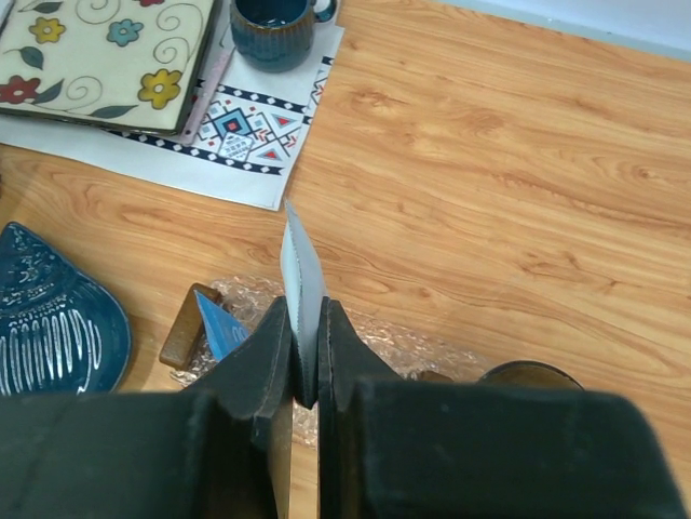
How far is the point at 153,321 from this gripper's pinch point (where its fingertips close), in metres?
0.280

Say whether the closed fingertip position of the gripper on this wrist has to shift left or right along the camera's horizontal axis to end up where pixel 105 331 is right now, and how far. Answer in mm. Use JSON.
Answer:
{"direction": "left", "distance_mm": 172}

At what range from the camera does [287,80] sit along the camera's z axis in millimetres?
472

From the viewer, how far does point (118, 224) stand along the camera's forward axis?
1.344 feet

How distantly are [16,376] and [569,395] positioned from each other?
0.422 meters

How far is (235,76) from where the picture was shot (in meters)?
0.470

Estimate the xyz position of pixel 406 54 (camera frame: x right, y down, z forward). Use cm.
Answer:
(6.4, -21.8, 49.9)

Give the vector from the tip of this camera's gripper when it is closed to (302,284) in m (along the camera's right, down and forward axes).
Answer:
(0.009, -0.011, -0.032)

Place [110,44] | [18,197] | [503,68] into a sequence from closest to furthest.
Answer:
[18,197] → [110,44] → [503,68]

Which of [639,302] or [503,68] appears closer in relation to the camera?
[639,302]

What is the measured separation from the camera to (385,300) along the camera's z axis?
410 millimetres

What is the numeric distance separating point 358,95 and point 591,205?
0.813ft

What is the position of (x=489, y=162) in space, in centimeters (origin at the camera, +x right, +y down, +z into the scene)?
(13.9, -9.4, 46.3)

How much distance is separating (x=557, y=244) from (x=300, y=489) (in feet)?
1.014

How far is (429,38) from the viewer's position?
0.508 meters

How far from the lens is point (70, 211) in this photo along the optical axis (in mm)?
410

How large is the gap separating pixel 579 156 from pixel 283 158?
0.290 metres

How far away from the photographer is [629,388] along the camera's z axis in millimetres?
405

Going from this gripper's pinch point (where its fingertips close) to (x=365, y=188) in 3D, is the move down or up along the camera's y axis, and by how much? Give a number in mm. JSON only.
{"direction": "up", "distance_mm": 84}

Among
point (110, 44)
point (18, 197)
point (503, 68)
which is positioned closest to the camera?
point (18, 197)

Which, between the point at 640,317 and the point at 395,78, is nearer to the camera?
the point at 640,317

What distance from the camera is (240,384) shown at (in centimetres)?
8.1

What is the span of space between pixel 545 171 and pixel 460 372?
0.710 feet

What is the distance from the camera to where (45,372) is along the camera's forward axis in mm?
345

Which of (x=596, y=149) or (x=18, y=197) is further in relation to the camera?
(x=596, y=149)

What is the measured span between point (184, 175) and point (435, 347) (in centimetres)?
27.8

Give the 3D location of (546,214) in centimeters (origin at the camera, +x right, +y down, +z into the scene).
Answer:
(18.7, -4.2, 45.0)
